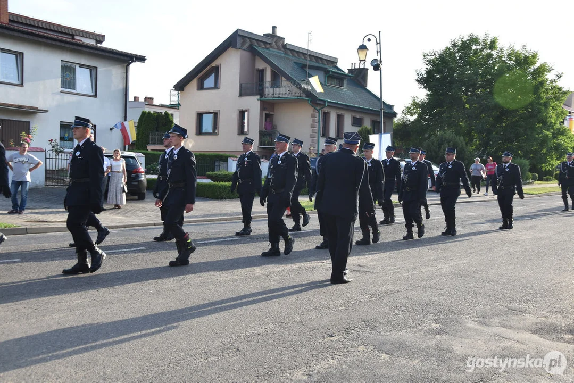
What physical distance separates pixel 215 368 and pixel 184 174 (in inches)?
160

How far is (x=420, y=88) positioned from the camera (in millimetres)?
46875

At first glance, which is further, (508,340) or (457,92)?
(457,92)

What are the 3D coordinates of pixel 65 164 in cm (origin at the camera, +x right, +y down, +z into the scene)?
(-786, -95, 2041)

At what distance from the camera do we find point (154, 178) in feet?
71.0

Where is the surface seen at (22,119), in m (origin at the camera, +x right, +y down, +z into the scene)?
(-11.30, -3.08, 24.53)

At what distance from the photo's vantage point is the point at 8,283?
6398 millimetres

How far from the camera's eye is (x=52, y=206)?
15547 mm

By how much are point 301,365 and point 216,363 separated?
609mm

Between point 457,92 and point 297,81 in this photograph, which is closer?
point 297,81

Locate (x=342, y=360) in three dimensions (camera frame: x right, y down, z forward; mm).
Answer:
(408, 1248, 4230)

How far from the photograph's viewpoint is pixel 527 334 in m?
5.00

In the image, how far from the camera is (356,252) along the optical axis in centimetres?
948

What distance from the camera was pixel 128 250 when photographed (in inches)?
355

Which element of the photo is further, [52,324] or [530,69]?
[530,69]

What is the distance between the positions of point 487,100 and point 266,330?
134 ft

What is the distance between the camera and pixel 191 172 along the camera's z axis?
301 inches

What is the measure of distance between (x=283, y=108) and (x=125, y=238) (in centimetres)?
2836

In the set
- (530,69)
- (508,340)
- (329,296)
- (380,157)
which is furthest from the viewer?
(530,69)

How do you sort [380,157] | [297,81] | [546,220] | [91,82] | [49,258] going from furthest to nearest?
1. [297,81]
2. [91,82]
3. [380,157]
4. [546,220]
5. [49,258]

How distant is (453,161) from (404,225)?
84.6 inches

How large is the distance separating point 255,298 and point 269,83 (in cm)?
3202

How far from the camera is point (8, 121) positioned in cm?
2402
